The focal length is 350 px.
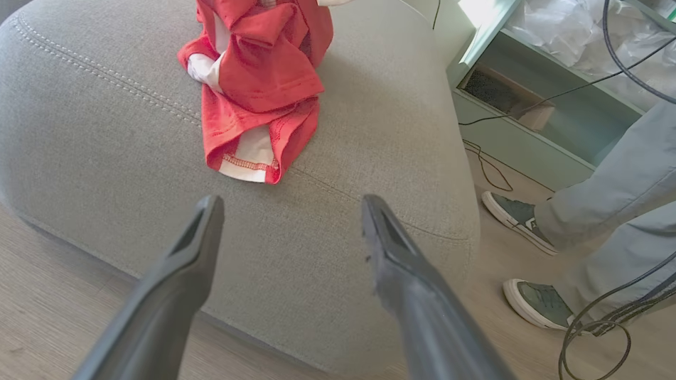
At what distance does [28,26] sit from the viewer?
273 millimetres

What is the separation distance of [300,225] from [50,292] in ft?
1.231

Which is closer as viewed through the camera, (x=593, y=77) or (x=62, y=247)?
(x=62, y=247)

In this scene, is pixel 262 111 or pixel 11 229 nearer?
pixel 262 111

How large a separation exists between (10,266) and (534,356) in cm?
96.1

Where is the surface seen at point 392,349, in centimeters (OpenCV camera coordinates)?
(5.6, 17.0, 39.2)

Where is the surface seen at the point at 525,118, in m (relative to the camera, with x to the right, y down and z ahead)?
(0.733, -0.282, 1.423)

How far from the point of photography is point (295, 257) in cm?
32.3

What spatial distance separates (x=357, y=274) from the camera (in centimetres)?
32.8

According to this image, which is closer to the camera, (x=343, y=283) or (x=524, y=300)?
(x=343, y=283)

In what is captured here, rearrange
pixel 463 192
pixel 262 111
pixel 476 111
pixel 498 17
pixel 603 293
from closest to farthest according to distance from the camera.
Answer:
pixel 262 111 → pixel 463 192 → pixel 603 293 → pixel 498 17 → pixel 476 111

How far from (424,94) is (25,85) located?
45.1 centimetres

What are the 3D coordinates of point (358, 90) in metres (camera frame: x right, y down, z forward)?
(0.023, -0.113, 0.392)

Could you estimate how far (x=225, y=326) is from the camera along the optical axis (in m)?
0.445

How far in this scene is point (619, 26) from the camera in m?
1.169

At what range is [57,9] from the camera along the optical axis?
0.288 metres

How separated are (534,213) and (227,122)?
1032 millimetres

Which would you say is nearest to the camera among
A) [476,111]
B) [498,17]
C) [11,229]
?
[11,229]

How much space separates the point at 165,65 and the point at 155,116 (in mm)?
51

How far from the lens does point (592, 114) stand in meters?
1.376

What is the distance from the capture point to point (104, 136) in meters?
0.285

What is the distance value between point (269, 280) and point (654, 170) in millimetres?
884

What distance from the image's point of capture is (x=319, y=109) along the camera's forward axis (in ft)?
1.070
